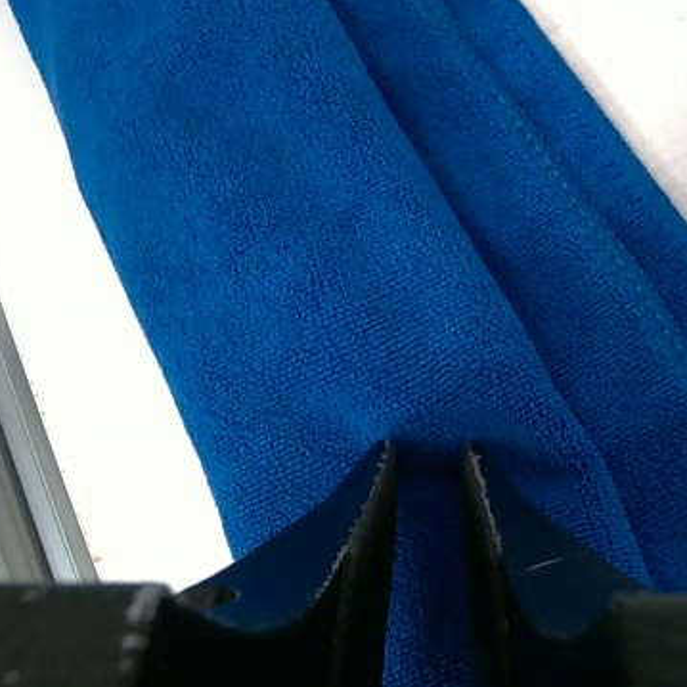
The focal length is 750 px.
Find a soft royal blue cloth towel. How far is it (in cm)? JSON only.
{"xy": [379, 228], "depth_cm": 15.8}
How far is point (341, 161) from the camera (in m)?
0.162
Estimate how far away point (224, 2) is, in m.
0.169
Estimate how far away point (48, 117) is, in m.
0.227
